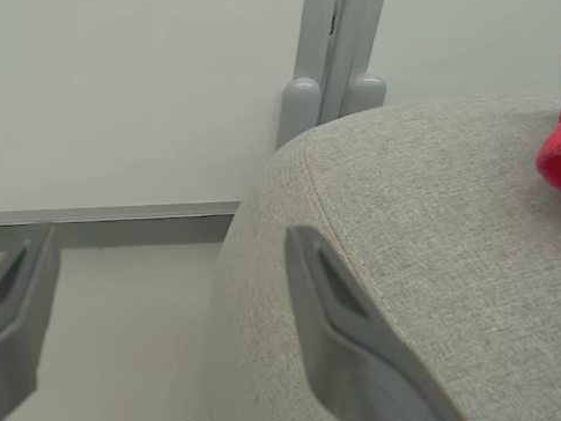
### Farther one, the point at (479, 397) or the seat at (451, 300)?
The seat at (451, 300), by depth.

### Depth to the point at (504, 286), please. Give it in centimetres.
It's about 22.8 centimetres away.

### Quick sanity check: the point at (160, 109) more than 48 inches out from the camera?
nope

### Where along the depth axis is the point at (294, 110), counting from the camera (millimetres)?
The depth is 628 millimetres.

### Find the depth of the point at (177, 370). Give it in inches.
Roughly 23.0 inches.

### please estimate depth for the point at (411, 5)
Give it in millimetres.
Roughly 610 millimetres from the viewpoint.

